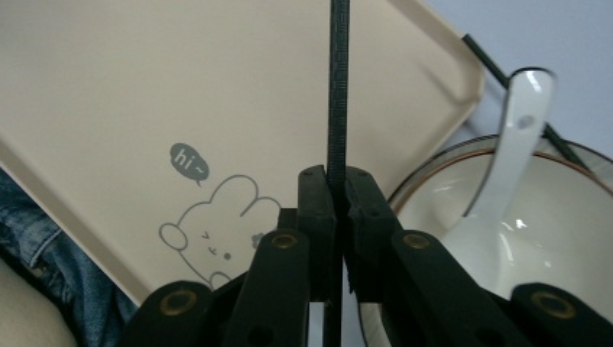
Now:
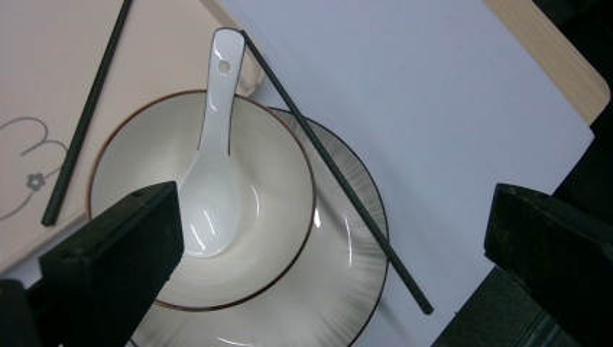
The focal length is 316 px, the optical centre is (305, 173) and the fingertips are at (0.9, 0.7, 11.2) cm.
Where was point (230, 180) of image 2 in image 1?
[496, 248]
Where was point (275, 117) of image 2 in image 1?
[581, 173]
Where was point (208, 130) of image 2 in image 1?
[487, 198]
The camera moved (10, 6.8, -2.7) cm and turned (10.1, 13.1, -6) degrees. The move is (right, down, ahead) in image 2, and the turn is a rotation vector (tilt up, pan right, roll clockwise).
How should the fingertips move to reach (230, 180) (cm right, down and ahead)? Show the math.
In image 1: (496, 248)
Lens distortion: small
Without the rotation = (496, 248) rotated by (-10.1, -13.1, 6) degrees = (405, 315)
Shift in x = 405 - 230 = 175 px
Pixels from centre = 405 - 305 = 100 px
Depth = (focal length · move right - pixels from centre · move ahead) / shift = (316 · 10 - 100 · (-2.7)) / 175 = (3160 - (-270)) / 175 = 3430 / 175 = 19.6 cm
Right of the camera = (x - centre x) · depth / focal length = (230 - 305) · 19.6 / 316 = -4.7 cm
Down from the camera = (y - centre y) · depth / focal length = (180 - 173) · 19.6 / 316 = 0.4 cm
From the fingertips = (right, down, depth) - fingertips = (-4.7, 0.4, 19.6) - (0.9, 0.7, 11.2) = (-5.6, -0.3, 8.4) cm
Between the fingers? no
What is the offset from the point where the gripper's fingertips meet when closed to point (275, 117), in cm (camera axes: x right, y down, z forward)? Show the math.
In image 1: (581, 173)
Lens distortion: small
Without the rotation = (581, 173) rotated by (-10.1, -13.1, 6) degrees = (474, 247)
Shift in x = 474 - 275 = 199 px
Pixels from centre = 474 - 305 = 169 px
Depth = (focal length · move right - pixels from centre · move ahead) / shift = (316 · 10 - 169 · (-2.7)) / 199 = (3160 - (-456.3)) / 199 = 3616.3 / 199 = 18.2 cm
Right of the camera = (x - centre x) · depth / focal length = (275 - 305) · 18.2 / 316 = -1.7 cm
Down from the camera = (y - centre y) · depth / focal length = (117 - 173) · 18.2 / 316 = -3.2 cm
From the fingertips = (right, down, depth) - fingertips = (-1.7, -3.2, 18.2) - (0.9, 0.7, 11.2) = (-2.6, -3.9, 7.0) cm
Between the fingers? no
